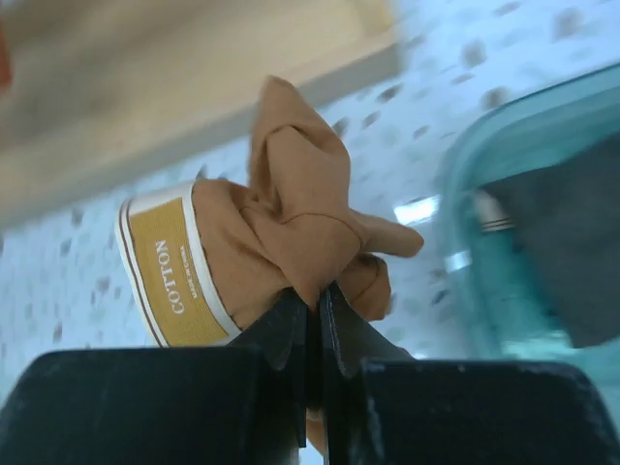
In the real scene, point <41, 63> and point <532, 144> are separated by 0.565 meters, point to point.
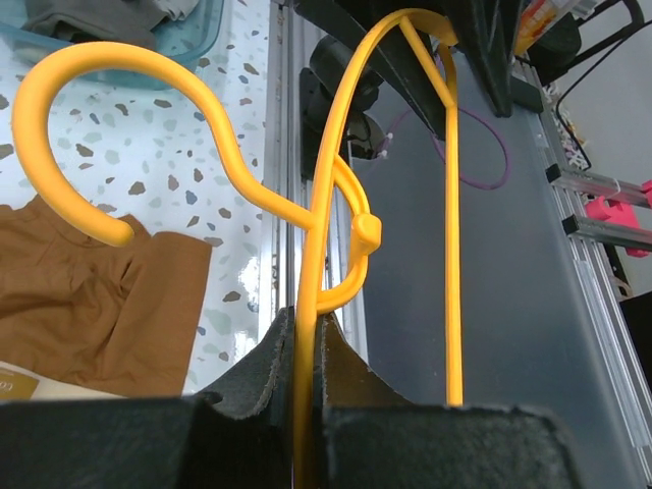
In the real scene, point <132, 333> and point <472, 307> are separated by 0.422 meters, point to point.
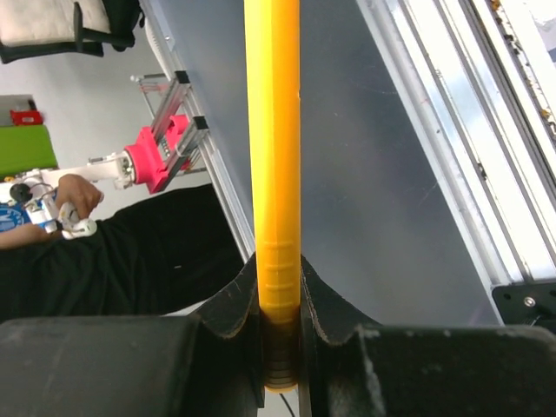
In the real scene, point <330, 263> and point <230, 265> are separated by 0.599 meters, point to point.
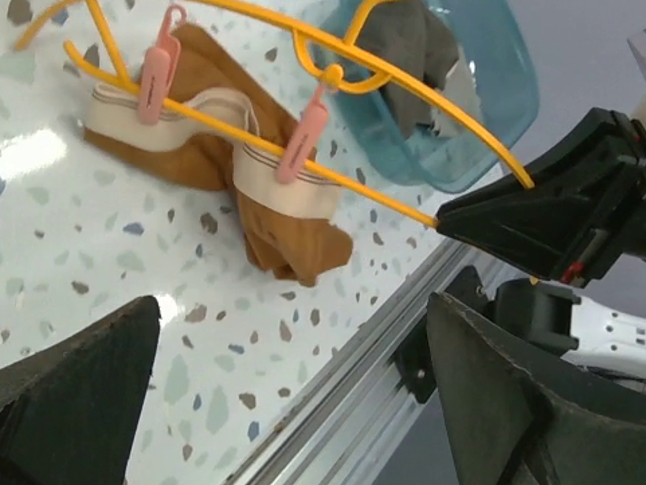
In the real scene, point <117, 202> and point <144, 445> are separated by 0.174 meters, point to point.
